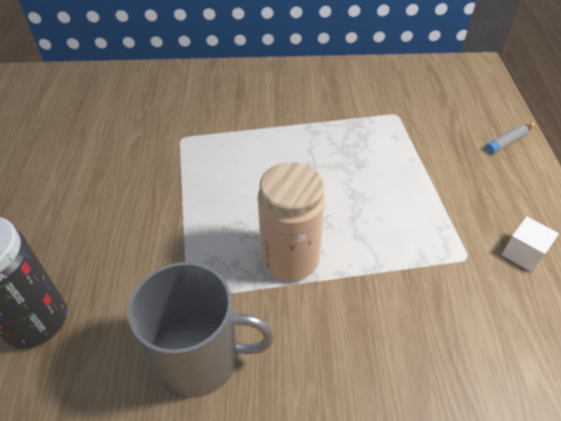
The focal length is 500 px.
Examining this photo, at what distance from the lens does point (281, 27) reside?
102.6 cm

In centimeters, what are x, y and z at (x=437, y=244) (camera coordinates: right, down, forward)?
(18.9, 4.1, 60.9)

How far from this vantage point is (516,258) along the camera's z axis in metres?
0.586

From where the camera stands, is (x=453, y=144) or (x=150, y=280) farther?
(x=453, y=144)

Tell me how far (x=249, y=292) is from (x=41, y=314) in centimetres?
21.4

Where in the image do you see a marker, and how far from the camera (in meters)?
[507, 139], 0.708 meters

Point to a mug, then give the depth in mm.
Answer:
[187,320], 539 mm

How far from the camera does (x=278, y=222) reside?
49.4cm

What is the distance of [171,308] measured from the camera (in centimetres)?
51.6

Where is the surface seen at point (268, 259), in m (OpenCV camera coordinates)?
(-0.014, 0.054, 0.555)

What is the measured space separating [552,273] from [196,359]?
1.367 feet

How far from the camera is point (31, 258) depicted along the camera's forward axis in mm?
465

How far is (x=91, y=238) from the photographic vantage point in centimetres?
61.7

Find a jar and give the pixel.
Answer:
(3, 281)

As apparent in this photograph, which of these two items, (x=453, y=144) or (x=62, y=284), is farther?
(x=453, y=144)

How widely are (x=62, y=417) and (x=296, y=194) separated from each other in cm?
30.8

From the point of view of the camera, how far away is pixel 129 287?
571 millimetres

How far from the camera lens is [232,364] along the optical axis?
1.610ft

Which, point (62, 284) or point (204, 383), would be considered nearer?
point (204, 383)

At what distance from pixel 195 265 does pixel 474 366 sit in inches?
11.69
